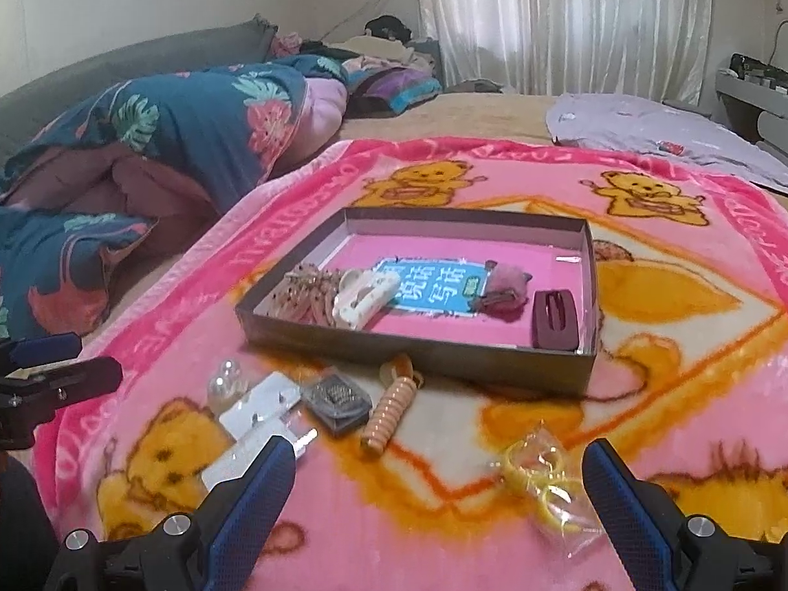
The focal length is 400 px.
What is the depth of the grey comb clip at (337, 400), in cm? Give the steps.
Real size ≈ 3.7 cm
Edge pixels: (317, 420), (356, 384)
Size in pixels = √((356 − 317)² + (420 − 384)²) = 53 px
Distance = focal length × real size / size in pixels = 400 × 3.7 / 53 = 27.9 cm
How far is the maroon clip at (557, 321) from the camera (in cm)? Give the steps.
Real size ≈ 3.5 cm
Edge pixels: (532, 321), (577, 321)
Size in pixels = 577 − 532 = 45 px
Distance = focal length × real size / size in pixels = 400 × 3.5 / 45 = 31.1 cm
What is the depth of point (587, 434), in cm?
24.5
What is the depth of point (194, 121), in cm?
47.2
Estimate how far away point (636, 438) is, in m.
0.23
